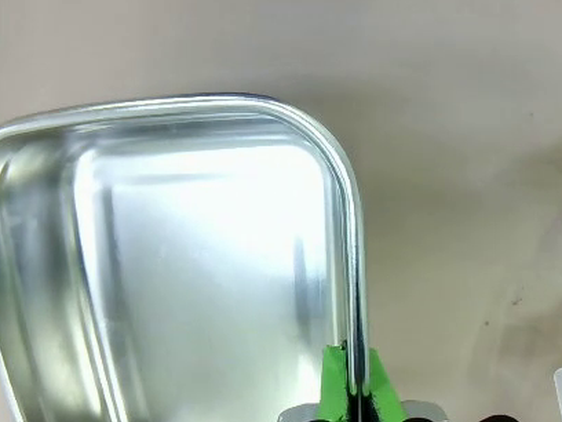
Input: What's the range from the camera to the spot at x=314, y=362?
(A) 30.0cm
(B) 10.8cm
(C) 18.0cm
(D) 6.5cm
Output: A
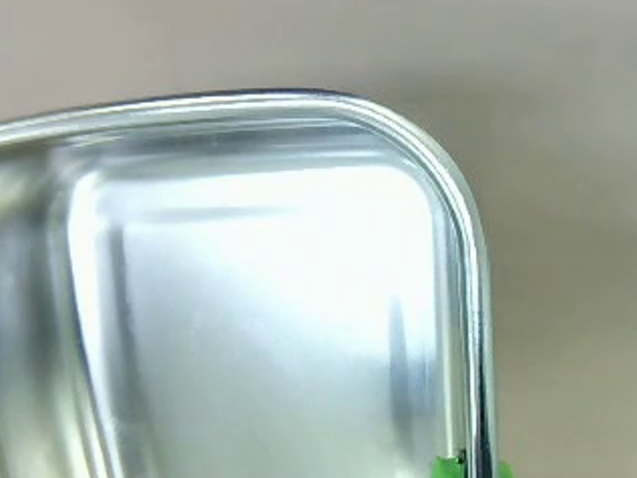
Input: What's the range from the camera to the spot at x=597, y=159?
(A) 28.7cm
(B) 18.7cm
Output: A
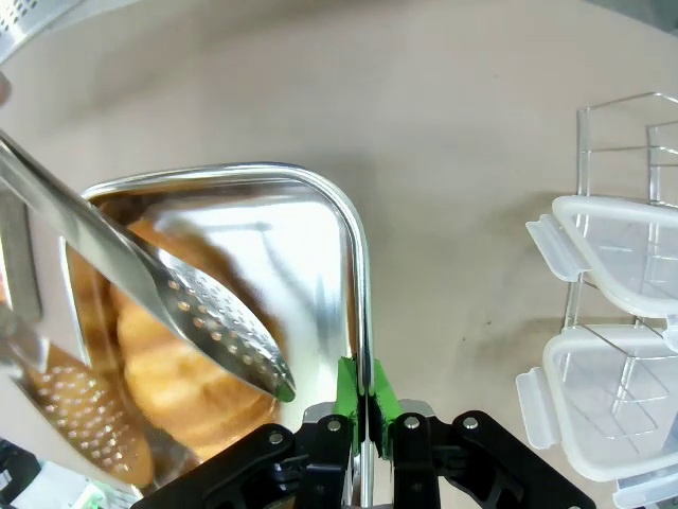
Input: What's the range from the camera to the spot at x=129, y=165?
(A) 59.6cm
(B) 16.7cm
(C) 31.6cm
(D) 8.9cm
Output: C
